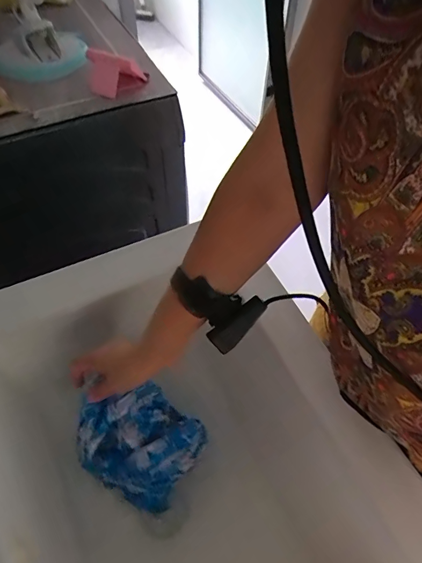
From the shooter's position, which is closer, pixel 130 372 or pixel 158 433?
pixel 130 372

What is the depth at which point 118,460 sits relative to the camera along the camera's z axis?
500mm

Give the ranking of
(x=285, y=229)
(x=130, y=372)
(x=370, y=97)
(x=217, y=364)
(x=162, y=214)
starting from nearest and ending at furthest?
(x=370, y=97) → (x=285, y=229) → (x=130, y=372) → (x=217, y=364) → (x=162, y=214)

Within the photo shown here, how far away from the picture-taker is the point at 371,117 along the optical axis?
0.719 ft

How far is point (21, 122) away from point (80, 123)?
10.4 centimetres

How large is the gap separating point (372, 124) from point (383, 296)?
10.6cm

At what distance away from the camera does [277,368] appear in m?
0.635

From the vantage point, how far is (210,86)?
2.308m

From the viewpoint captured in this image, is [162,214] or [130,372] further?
[162,214]

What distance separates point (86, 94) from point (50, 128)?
0.360ft

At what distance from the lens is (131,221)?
0.978 metres

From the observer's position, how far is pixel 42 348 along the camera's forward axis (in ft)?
1.715

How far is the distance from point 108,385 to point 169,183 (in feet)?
1.961

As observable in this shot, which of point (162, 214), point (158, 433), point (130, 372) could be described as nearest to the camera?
point (130, 372)

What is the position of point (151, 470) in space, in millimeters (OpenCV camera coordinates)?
(-74, 234, 489)

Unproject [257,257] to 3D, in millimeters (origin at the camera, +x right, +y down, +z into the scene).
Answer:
(47, -24, 393)

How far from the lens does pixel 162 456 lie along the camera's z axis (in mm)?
487

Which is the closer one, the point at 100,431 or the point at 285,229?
the point at 285,229

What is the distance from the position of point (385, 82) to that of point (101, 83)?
0.646 m

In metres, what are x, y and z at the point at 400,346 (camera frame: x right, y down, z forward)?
(0.124, 0.043, 0.258)

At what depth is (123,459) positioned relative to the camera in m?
0.500

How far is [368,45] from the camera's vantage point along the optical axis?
20.1 centimetres

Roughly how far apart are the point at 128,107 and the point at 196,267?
1.693ft
